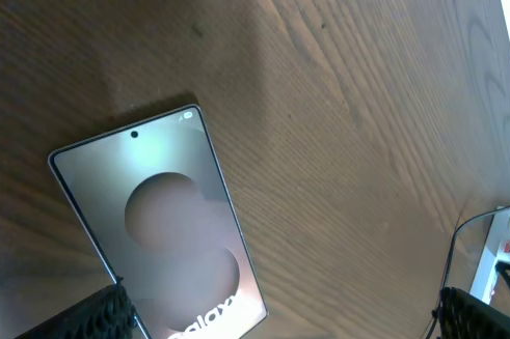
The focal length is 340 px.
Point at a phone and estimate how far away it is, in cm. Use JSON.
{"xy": [139, 175], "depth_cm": 17.1}
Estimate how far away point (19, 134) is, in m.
0.14
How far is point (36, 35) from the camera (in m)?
0.14
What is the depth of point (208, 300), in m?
0.21
